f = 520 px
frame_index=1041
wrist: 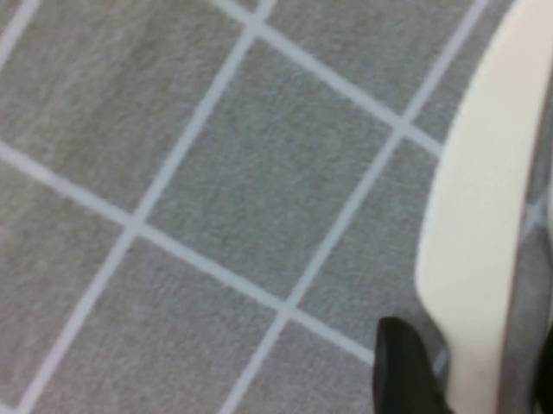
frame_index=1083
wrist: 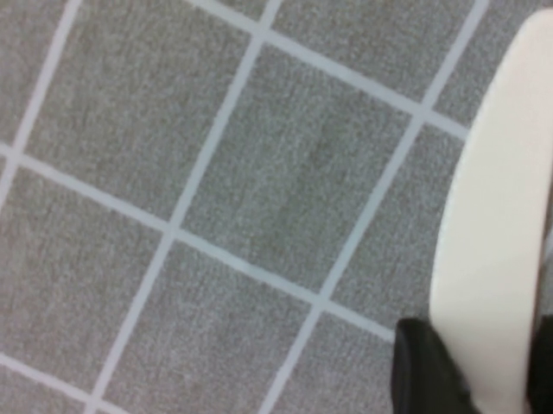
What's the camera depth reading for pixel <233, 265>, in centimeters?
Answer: The depth is 12.1 cm.
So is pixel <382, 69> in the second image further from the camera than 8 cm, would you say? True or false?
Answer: True
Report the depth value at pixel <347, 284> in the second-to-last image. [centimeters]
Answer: Somewhere near 11.9 cm.
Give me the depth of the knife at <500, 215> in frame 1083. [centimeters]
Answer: Close to 11.8 cm.
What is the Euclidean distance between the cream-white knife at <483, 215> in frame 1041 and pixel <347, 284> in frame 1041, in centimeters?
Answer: Best guess: 3.4 cm.
